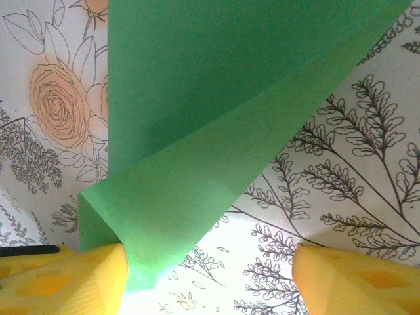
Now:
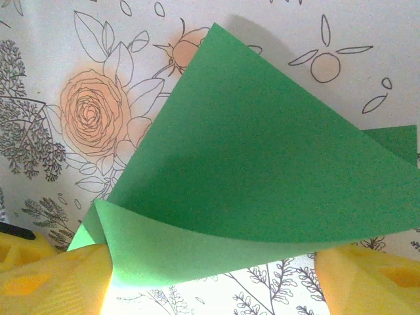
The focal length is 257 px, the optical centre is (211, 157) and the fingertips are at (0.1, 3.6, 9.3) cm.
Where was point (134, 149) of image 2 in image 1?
[102, 121]
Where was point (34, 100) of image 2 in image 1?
[16, 120]
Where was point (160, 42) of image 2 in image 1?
[73, 1]
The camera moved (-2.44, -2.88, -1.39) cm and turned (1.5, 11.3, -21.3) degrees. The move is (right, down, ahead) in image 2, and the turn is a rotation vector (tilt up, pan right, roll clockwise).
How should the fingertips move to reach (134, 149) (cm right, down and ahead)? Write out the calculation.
Match in image 1: (102, 121)
Lens distortion: small
Corrected for the turn = (102, 121) rotated by (-1.5, -11.3, 21.3) degrees = (60, 74)
Parallax in y = 74 - 149 = -75 px
Pixels from centre = 74 - 157 = -83 px
Depth = (focal length · move down - pixels from centre · move ahead) / parallax = (257 · (-2.88) - (-83) · (-1.39)) / (-75) = (-740.16 - 115.37) / (-75) = -855.53 / (-75) = 11.4 cm
Right of the camera = (x - centre x) · depth / focal length = (134 - 211) · 11.4 / 257 = -3.4 cm
Down from the camera = (y - centre y) · depth / focal length = (149 - 157) · 11.4 / 257 = -0.4 cm
From the fingertips = (right, down, depth) - fingertips = (-3.4, -0.4, 11.4) - (0.1, 3.6, 9.3) = (-3.5, -4.0, 2.1) cm
Is that point where the fingertips would close? no
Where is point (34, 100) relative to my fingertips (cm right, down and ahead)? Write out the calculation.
Match in image 1: (16, 120)
Lens distortion: small
Corrected for the turn = (16, 120) rotated by (-1.5, -11.3, 21.3) degrees = (-43, 30)
Parallax in x = -43 - 34 = -77 px
Pixels from centre = -43 - 211 = -254 px
Depth = (focal length · move right - pixels from centre · move ahead) / parallax = (257 · (-2.44) - (-254) · (-1.39)) / (-77) = (-627.08 - 353.06) / (-77) = -980.14 / (-77) = 12.7 cm
Right of the camera ≈ -8.9 cm
Down from the camera ≈ -2.8 cm
From the fingertips = (right, down, depth) - fingertips = (-8.9, -2.8, 12.7) - (0.1, 3.6, 9.3) = (-9.0, -6.4, 3.4) cm
Is that point where the fingertips would close? no
